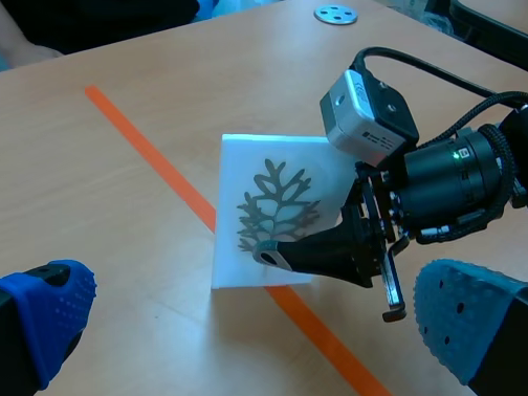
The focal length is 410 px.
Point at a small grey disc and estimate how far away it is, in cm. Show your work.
Pixel: (334, 15)
Endpoints: (314, 15), (357, 15)
Span in the image = 357 - 314 = 43 px
Physical span ≈ 7.6 cm
Depth = focal length × physical span / span in the image = 410 × 7.6 / 43 = 72.5 cm
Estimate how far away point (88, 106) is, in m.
0.50
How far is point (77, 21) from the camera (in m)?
0.75
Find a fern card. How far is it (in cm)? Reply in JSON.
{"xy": [285, 185], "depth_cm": 26.9}
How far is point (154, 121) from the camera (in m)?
0.49
